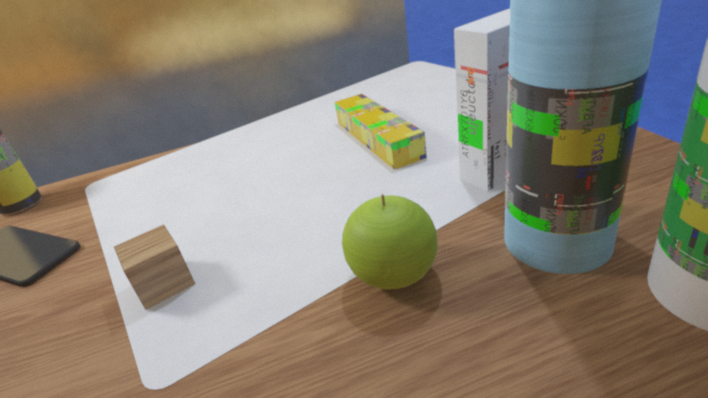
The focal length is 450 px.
Let me know how far beyond pixel <497, 91> the phone at pixel <31, 254> sits along the viewing direction. Round it.
Answer:
3 in
For this image, is pixel <45, 51> less than 60 in away from the camera? (yes/no)
Answer:
Yes
From the camera's viewpoint, is the box at pixel <382, 130> closer in than pixel <315, 15>? (yes/no)
Answer:
Yes
Find the distance between the cube at pixel <154, 266> and the camera. Round it.
Answer:
16 in
Does pixel <681, 161> appear closer to the camera than pixel <432, 274> in this picture? (yes/no)
Answer:
Yes
If I'm looking through this camera, how far away is pixel <668, 280>? Round it.
Answer:
12 in
